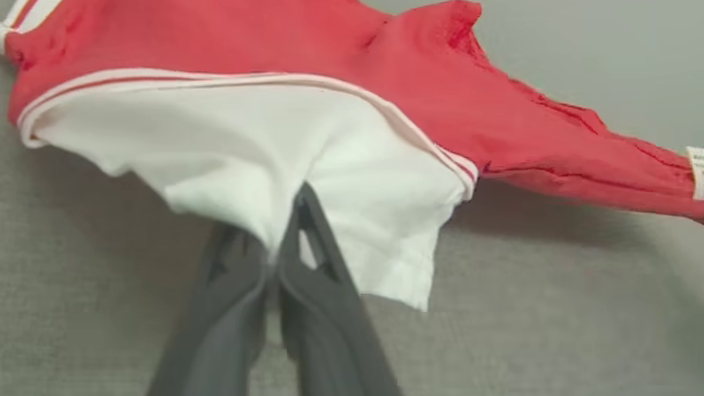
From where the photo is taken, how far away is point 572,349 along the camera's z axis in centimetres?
28.6

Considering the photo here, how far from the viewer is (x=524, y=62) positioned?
2.938 feet

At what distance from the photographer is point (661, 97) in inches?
40.31

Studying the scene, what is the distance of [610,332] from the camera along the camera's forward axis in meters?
0.312

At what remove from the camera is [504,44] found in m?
0.859

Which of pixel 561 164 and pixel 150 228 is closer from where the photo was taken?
pixel 150 228

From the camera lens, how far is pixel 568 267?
0.328m

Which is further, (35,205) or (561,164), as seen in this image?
(561,164)

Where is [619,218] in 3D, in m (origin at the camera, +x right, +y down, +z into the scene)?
(0.177, 0.013, 0.402)

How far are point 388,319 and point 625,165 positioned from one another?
163 mm

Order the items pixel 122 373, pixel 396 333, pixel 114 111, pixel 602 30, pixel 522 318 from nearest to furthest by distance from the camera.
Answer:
1. pixel 114 111
2. pixel 122 373
3. pixel 396 333
4. pixel 522 318
5. pixel 602 30

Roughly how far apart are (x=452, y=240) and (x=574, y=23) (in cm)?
69.5

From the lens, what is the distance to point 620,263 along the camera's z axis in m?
0.363

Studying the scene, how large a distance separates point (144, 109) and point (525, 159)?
0.189 meters

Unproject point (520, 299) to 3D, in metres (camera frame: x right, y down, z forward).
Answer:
(0.080, 0.049, 0.288)

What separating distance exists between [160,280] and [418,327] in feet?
0.357

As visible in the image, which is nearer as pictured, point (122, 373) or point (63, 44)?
point (122, 373)

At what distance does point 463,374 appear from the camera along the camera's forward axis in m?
0.241

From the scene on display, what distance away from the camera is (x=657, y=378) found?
1.016 ft

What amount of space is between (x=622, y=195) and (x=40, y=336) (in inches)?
11.16

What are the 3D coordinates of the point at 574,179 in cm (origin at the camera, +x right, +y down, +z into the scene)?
(11.0, -1.0, 29.8)

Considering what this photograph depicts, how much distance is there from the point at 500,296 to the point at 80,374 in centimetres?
19.2

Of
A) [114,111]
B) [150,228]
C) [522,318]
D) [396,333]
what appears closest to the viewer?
[114,111]
